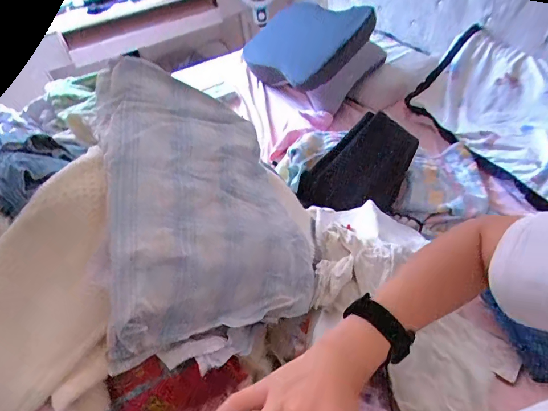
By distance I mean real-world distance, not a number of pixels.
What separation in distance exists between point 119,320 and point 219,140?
1.029 feet

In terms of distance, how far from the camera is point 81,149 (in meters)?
0.587

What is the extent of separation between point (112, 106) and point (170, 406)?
457 millimetres

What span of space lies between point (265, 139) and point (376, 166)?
0.494m

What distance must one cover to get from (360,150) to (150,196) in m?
0.666

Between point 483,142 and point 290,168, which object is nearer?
point 290,168

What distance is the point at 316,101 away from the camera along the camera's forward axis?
1.438 meters

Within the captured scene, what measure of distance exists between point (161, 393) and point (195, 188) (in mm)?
299

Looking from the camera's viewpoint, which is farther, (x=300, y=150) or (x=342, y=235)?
(x=300, y=150)

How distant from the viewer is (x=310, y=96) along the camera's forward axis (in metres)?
1.453

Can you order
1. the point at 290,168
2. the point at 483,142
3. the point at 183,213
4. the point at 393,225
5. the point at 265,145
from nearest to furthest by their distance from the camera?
the point at 183,213, the point at 393,225, the point at 290,168, the point at 483,142, the point at 265,145

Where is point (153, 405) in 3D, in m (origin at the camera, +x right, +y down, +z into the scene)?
(-0.175, 0.289, 0.530)

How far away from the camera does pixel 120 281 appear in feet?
1.386

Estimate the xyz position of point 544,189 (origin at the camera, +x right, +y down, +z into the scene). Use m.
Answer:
(0.754, -0.045, 1.018)

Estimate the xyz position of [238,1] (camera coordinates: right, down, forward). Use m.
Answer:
(-0.219, -1.255, 2.247)

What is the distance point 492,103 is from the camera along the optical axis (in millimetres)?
1172

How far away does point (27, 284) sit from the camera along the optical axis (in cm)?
46.3

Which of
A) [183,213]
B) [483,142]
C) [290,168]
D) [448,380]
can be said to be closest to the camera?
[183,213]

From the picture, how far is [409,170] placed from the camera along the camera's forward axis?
41.18 inches

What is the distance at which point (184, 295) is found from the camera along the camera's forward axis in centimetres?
46.8

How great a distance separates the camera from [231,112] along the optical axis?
661 mm

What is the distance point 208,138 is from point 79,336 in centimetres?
33.6
